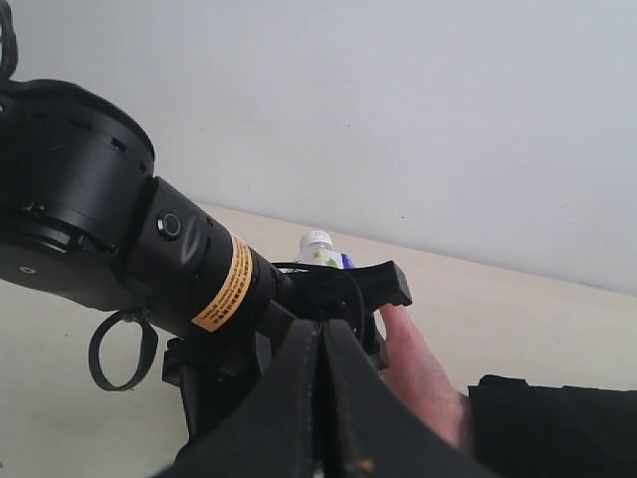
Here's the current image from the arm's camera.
Q1. From where the camera sits, does pixel (x=140, y=91) lie nearer than pixel (x=446, y=149)? Reply YES or NO.
A1. NO.

Q2. How far away from the viewer does pixel (x=158, y=421) sit? Answer in mm.
A2. About 415 mm.

Q3. Give me the direct distance from pixel (x=298, y=166) to pixel (x=446, y=149). Answer in mm.
A3. About 222 mm.

Q4. What's the spatial distance between pixel (x=304, y=461) and pixel (x=140, y=91)? Answer in mm.
A4. About 805 mm.

Q5. Say the depth of pixel (x=304, y=461). Answer in mm.
A5. About 64 mm.

Q6. Hey, which is nearer the camera, pixel (x=298, y=166) or pixel (x=550, y=29)?
A6. Pixel (x=550, y=29).

Q7. How far would I have to move to get from pixel (x=153, y=66) to pixel (x=550, y=29) in a straight line? Answer in mm.
A7. About 549 mm.

Q8. Where along the depth axis is pixel (x=153, y=66), counting from the camera? Answer in mm.
A8. About 754 mm.

